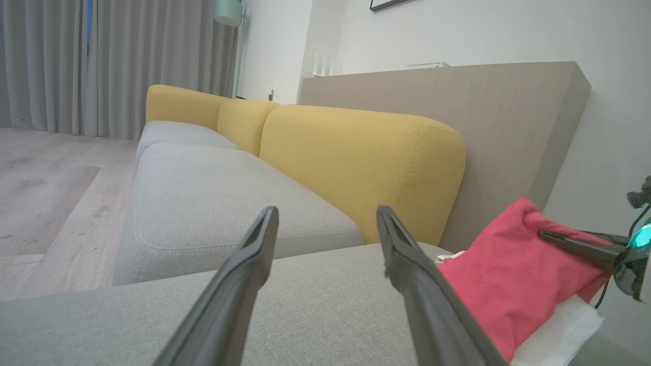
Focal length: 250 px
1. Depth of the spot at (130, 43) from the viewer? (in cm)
~255.2 cm
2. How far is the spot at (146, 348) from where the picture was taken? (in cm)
~20.4 cm
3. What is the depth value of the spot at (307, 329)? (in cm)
~25.7 cm
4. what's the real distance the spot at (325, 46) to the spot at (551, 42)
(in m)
~1.343 m
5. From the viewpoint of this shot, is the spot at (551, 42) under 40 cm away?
nope
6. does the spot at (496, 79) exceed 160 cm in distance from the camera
nope
